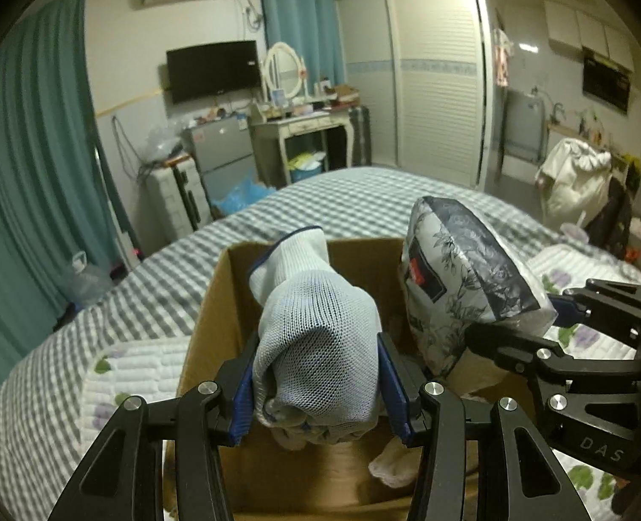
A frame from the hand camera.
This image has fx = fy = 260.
Let me know the depth of point (228, 115). Point (228, 115) sits about 143.8 cm away.
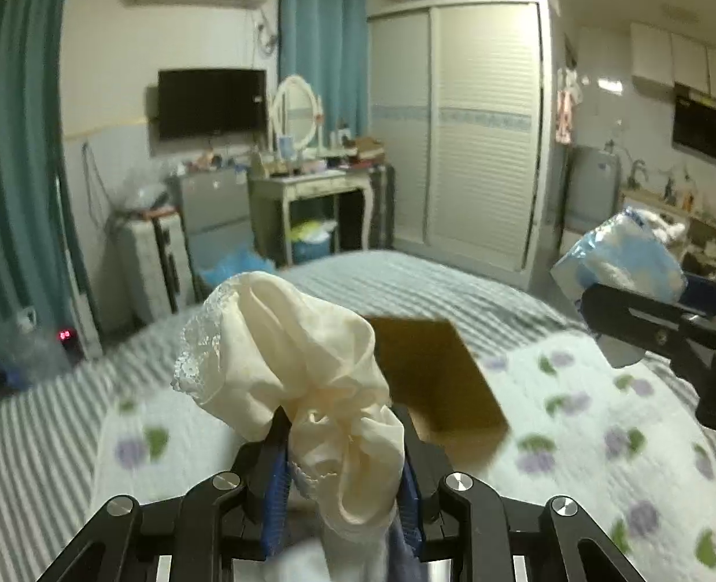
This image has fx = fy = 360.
Let me know the depth of point (605, 185). Point (605, 185) sits about 252.0 cm away.
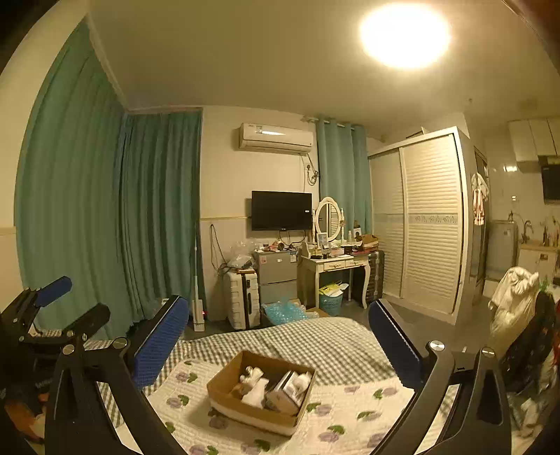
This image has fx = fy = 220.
Let me know the depth of point (222, 57). Point (222, 57) sits about 130.0 cm away.
